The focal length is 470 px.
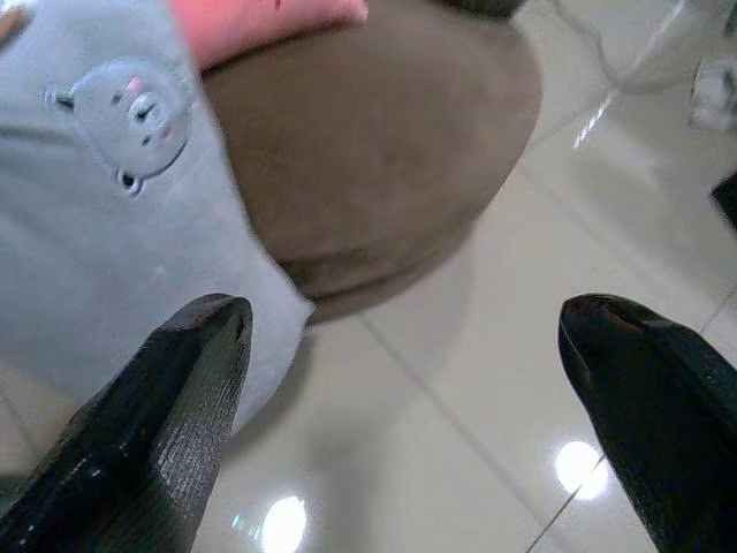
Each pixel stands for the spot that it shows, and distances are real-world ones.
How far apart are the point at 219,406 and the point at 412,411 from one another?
2.651ft

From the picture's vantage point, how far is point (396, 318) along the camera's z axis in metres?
0.919

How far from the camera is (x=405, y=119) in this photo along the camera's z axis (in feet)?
2.023

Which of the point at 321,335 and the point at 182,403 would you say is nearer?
the point at 182,403

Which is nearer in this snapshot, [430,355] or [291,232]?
[291,232]

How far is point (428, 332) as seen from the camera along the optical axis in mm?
914

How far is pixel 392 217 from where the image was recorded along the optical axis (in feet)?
1.925

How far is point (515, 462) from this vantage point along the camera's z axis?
827 millimetres

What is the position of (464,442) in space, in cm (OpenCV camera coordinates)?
(16.7, 31.6, 83.3)

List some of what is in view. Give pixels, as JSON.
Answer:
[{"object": "grey pillow", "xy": [104, 220]}]

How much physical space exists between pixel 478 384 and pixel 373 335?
0.715ft

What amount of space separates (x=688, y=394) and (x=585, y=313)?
0.029 metres

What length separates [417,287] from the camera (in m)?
0.951

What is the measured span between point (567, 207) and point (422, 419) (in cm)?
60.6

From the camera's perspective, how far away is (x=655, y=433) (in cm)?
7.3

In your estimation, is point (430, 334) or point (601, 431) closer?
point (601, 431)

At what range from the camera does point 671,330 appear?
76 millimetres

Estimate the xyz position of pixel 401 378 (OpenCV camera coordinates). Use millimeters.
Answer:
(56, 209, 872)
